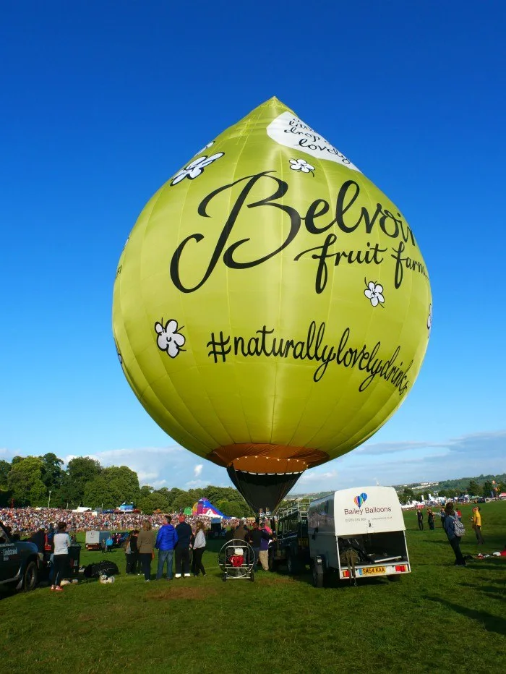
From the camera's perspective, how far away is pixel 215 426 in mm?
15406

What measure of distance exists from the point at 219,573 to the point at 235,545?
181 centimetres

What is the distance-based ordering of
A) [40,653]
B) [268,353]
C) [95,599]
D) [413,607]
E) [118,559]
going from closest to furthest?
[40,653]
[413,607]
[95,599]
[268,353]
[118,559]

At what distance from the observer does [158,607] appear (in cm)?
923

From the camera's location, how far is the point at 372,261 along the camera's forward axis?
15.2 m

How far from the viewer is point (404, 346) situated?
16.4 m

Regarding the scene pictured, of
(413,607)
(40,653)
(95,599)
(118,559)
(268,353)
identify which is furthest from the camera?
(118,559)

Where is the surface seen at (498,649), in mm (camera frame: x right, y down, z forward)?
(2997, 3810, 6023)

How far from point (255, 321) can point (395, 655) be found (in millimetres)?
9207

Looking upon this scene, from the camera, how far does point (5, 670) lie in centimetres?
602

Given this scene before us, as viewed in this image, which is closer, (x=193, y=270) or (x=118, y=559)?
(x=193, y=270)

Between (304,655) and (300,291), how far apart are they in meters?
9.49

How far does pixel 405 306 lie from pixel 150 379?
868 centimetres

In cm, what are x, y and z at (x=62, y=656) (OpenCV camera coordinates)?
(-250, 420, 648)

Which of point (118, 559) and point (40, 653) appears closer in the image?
point (40, 653)

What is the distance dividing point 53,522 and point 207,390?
150 ft

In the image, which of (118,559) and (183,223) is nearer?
(183,223)

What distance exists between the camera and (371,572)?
10.4 metres

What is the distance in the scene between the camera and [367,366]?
15.2 m

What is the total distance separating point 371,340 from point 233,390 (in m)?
4.50

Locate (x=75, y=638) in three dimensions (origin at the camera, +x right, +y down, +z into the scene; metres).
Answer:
(-2.64, 4.48, 7.34)

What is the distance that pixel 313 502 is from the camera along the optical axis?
13.7m

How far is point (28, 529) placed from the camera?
151 feet
